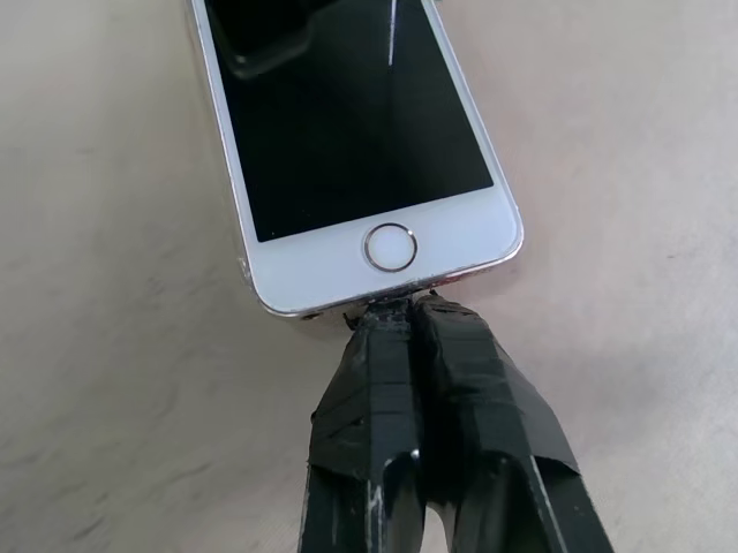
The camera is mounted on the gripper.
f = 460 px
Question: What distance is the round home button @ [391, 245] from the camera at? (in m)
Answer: 0.10 meters

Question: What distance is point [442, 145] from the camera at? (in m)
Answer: 0.10 meters

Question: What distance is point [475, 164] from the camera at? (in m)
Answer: 0.10 meters

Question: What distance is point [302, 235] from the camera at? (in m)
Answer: 0.09 meters

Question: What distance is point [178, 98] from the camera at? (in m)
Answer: 0.11 meters

